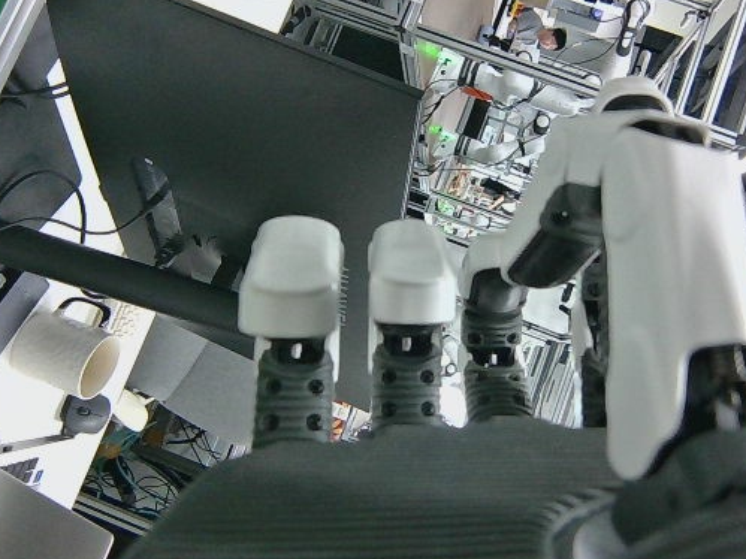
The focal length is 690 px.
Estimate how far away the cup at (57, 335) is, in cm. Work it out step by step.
True span: about 11.7 cm
Endpoints: (26, 321), (116, 363)
Span in the image = sqrt((116 - 26)^2 + (363 - 321)^2) = 99 px
Depth = focal length * true span / span in the image = 690 * 11.7 / 99 = 81.5 cm
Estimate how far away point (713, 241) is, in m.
0.187
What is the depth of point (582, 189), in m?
0.194
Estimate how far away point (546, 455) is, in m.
0.207
